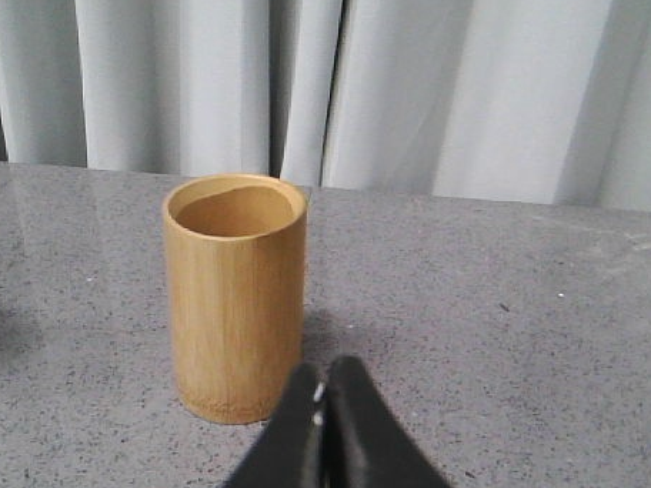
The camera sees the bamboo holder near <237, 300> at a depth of 37.3 centimetres.
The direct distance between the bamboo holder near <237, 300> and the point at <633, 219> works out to 47.1 centimetres.
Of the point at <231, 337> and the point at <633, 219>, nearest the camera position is the point at <231, 337>.
